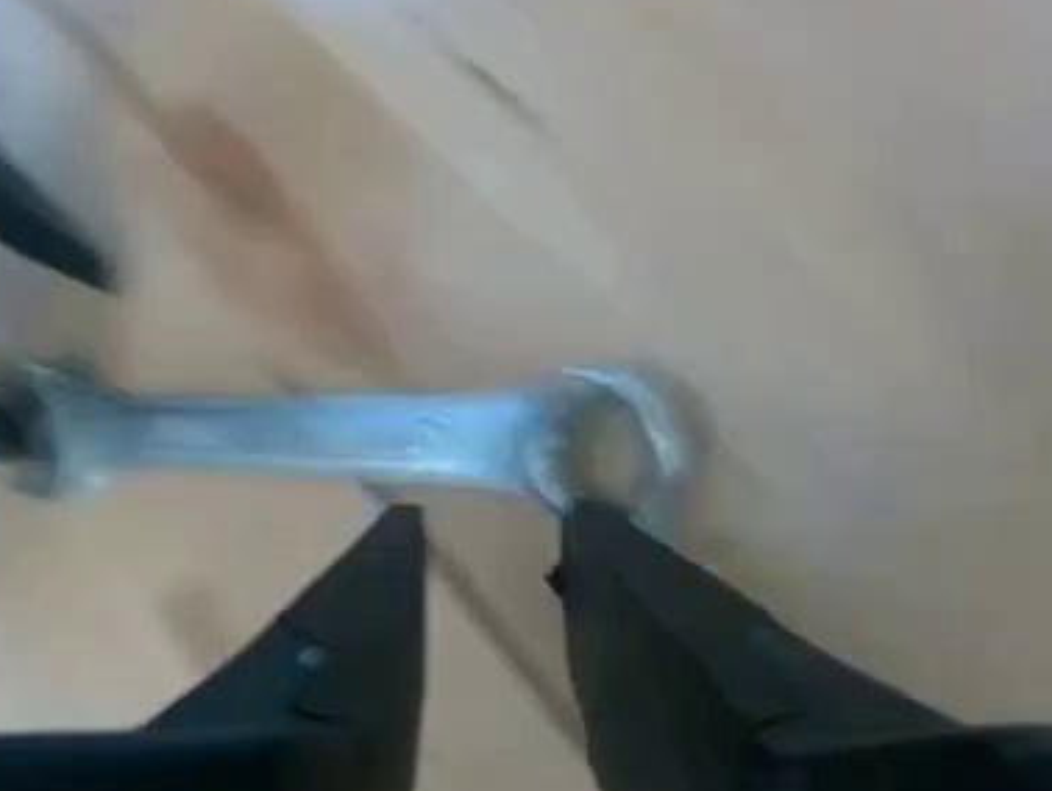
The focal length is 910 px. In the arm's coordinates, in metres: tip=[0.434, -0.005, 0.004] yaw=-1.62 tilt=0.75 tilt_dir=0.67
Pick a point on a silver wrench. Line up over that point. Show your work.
Silver wrench: at (496, 441)
Where the gripper would land: (575, 548)
Offset right in the image ~ -0.012 m
Offset up in the image ~ 0.015 m
Image right, in the arm's axes = (cos(yaw), sin(yaw)) = (cos(-1.62), sin(-1.62)) = (-0.049, -0.999)
Image up, in the arm's axes = (-sin(yaw), cos(yaw)) = (0.999, -0.049)
Move = offset right * image right + offset up * image up = -0.012 * (-0.049, -0.999) + 0.015 * (0.999, -0.049) = (0.016, 0.011) m
Target = tip + move = (0.434, -0.005) + (0.016, 0.011) = (0.450, 0.006) m
Distance to move = sqrt(0.016**2 + 0.011**2) = 0.019 m
Lined up before moving (within 0.02 m)? 0.019 < 0.02, so yes
